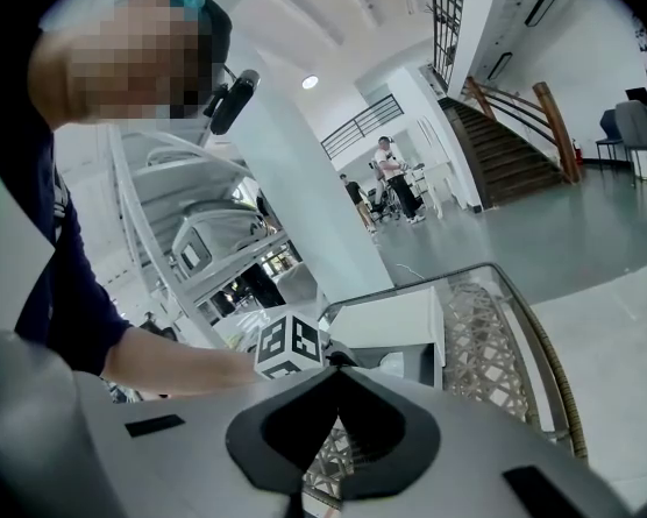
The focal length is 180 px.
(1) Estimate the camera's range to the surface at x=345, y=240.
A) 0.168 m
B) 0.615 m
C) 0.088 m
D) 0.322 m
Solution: B
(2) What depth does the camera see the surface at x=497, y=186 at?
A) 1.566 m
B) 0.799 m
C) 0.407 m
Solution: A
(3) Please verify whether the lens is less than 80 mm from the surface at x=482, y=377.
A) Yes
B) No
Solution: B
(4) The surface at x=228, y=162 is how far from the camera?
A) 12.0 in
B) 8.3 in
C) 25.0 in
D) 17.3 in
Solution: C
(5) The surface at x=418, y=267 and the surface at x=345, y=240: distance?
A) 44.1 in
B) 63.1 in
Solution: A
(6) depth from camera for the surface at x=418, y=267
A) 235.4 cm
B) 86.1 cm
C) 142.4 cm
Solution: C
